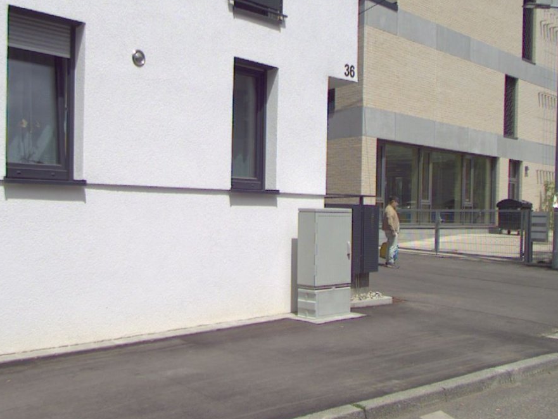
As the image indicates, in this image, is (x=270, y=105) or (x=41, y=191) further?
(x=270, y=105)

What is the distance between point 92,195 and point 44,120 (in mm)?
904

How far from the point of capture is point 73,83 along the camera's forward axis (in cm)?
620

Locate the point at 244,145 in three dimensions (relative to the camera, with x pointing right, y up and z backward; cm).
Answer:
(-48, 82, -832)

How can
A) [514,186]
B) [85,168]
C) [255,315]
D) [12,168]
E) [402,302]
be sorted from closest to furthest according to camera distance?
[12,168]
[85,168]
[255,315]
[402,302]
[514,186]

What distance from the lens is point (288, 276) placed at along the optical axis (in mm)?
8514

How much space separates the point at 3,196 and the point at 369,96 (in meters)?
17.2

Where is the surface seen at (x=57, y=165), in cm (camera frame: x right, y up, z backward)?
(-226, 43, -617)

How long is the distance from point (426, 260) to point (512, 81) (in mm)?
15910

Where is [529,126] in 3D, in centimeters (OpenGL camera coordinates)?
(1127, 364, -3074)

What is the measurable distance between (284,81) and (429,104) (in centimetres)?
1694

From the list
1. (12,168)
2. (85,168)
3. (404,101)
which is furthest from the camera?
(404,101)

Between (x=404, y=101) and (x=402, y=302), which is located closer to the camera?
(x=402, y=302)

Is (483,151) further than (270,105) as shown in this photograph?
Yes

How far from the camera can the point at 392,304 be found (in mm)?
9708

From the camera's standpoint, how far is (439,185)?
31.0 m

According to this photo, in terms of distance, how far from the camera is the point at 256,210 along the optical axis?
8032 mm

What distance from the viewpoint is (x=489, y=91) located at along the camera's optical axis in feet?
91.1

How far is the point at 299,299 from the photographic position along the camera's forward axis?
8471mm

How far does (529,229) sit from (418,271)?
4478 millimetres

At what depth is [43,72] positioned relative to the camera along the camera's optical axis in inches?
248

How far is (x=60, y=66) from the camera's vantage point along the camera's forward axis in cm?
628

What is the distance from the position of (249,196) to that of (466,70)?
2053cm
